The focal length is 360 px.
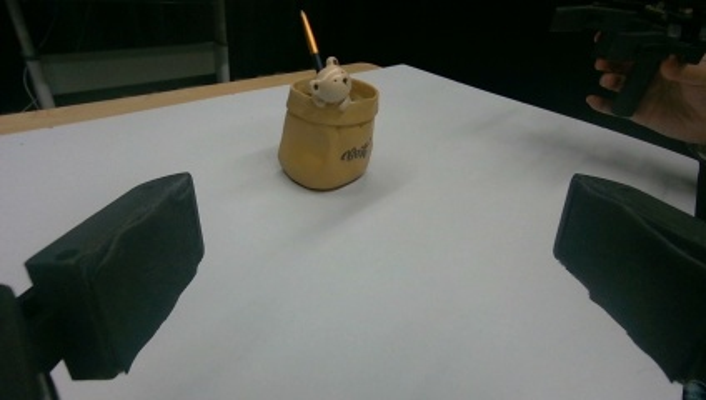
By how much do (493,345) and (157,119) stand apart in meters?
0.387

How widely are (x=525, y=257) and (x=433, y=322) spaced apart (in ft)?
0.359

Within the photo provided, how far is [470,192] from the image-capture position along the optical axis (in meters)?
0.350

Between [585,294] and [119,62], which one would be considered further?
[119,62]

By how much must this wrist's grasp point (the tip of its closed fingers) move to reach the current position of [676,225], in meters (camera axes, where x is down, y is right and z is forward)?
(0.003, 0.048, -0.047)

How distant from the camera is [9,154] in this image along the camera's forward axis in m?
0.298

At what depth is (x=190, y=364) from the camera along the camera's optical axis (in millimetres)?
171

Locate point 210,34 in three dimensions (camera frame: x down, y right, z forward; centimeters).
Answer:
(-85.8, -73.6, 185.5)

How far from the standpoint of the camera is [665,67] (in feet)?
1.134

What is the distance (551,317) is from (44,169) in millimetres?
391

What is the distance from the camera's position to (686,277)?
60 millimetres

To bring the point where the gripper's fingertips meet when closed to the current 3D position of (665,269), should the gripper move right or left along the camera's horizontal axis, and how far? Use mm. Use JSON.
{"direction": "right", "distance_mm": 45}

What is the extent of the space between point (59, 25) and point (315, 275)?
75.10 inches

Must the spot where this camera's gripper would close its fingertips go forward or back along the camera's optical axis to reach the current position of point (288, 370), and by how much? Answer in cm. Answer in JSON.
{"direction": "forward", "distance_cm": 6.3}

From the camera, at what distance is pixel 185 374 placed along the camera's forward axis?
0.546 ft

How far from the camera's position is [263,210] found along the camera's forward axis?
280 millimetres

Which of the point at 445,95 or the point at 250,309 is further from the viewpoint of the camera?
the point at 445,95

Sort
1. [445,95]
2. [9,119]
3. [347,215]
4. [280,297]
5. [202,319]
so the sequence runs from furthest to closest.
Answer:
[445,95], [9,119], [347,215], [280,297], [202,319]

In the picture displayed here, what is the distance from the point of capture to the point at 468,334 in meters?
0.209

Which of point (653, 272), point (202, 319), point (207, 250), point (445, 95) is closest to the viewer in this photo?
point (653, 272)

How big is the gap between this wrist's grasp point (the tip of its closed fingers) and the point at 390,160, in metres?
0.277

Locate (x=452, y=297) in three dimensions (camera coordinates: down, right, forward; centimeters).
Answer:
(6.2, 6.3, 23.1)

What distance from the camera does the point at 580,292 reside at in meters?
0.251

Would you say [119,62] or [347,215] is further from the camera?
[119,62]

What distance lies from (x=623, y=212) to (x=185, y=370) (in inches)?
7.13

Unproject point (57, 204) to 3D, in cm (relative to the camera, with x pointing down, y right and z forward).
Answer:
(0.3, -20.9, 25.4)

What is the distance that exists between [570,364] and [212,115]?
15.91 inches
